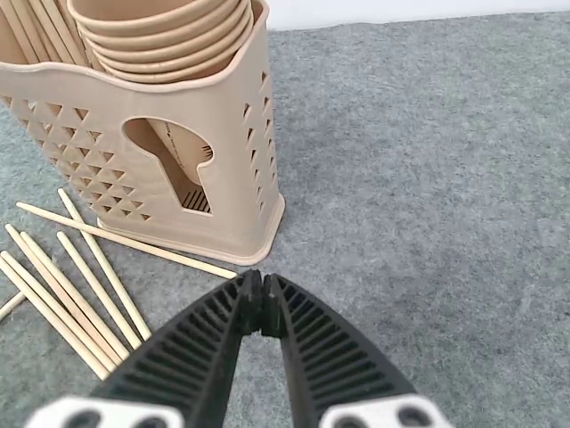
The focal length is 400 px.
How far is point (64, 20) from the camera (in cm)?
24.1
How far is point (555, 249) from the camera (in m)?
0.290
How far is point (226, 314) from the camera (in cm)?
10.9
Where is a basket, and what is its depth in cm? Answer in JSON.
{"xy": [223, 160], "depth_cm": 20.8}
